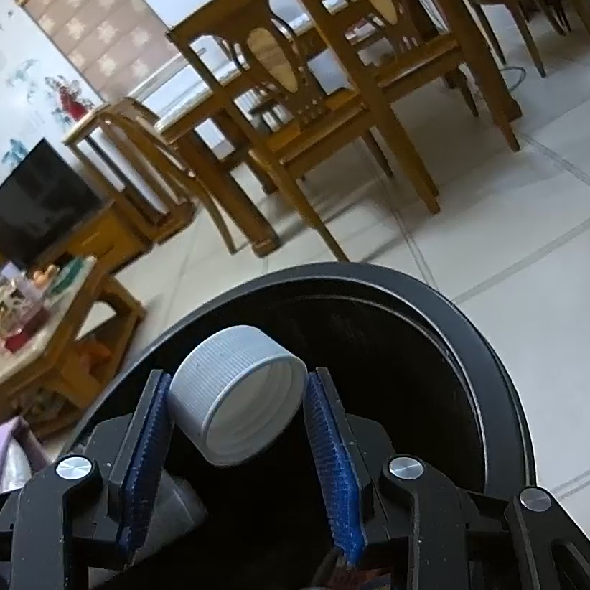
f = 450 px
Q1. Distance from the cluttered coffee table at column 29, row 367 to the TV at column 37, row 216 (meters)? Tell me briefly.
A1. Best guess: 2.24 m.

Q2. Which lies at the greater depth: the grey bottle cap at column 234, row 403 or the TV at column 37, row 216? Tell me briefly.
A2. I'd go with the TV.

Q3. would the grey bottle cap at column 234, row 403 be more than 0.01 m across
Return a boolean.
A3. true

